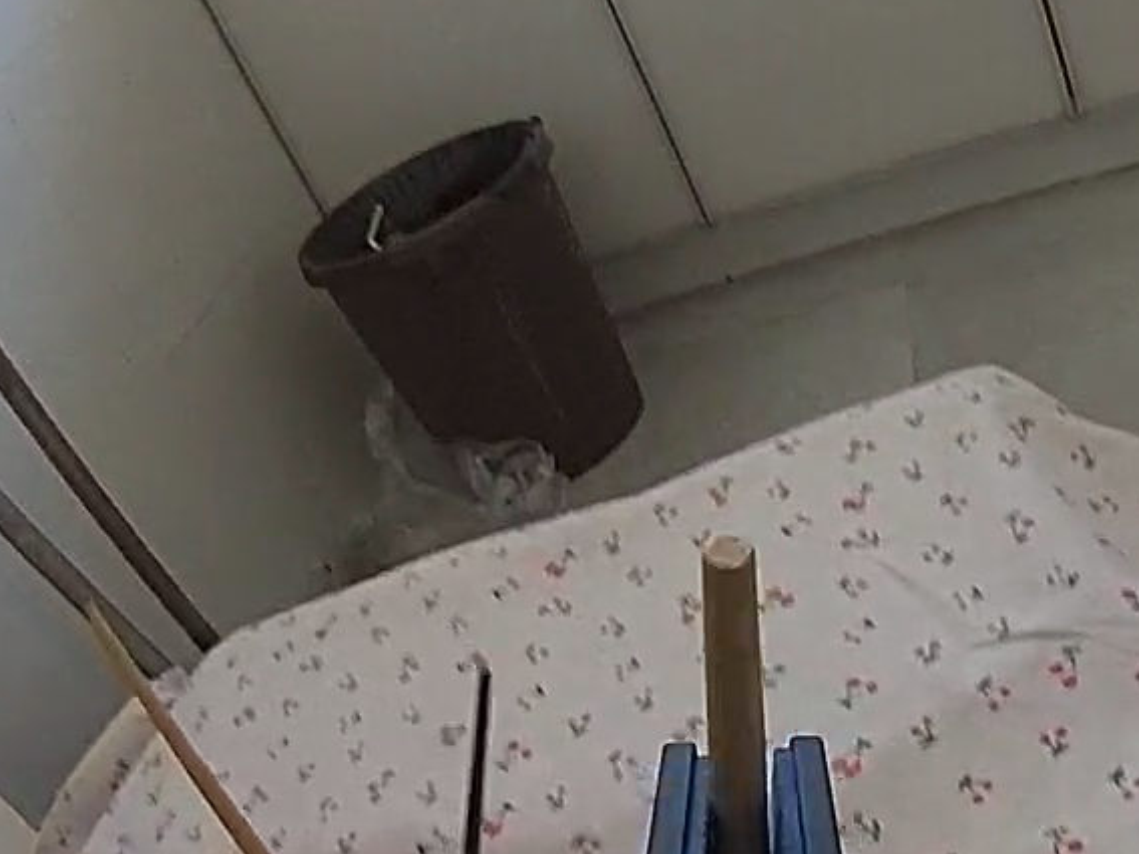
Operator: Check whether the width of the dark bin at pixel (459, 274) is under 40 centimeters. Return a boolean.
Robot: true
